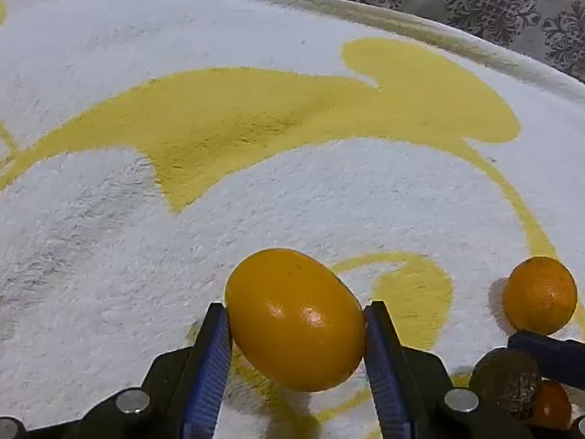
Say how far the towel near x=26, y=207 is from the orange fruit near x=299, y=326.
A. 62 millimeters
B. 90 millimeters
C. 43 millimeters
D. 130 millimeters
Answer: D
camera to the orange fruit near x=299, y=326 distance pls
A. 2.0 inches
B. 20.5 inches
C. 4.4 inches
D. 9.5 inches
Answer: C
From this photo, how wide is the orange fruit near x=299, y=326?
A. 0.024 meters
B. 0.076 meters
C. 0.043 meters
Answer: C
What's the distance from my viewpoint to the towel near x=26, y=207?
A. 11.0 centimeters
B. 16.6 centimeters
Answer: B
